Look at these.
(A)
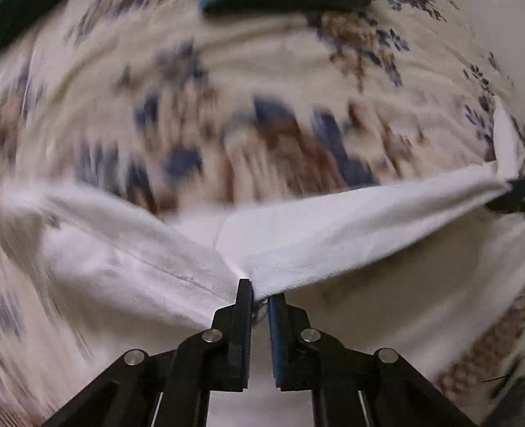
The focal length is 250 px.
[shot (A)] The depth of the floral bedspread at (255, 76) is 35.0cm.
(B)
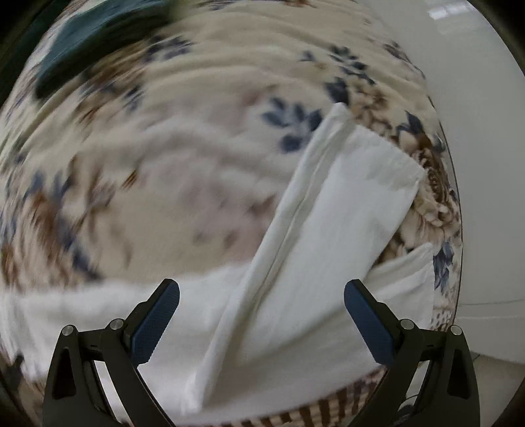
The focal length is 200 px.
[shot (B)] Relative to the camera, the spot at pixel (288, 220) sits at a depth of 19.4cm.
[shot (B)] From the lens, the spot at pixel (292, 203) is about 19.6cm away.
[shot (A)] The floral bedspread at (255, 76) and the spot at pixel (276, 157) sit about 14.2cm from each other.
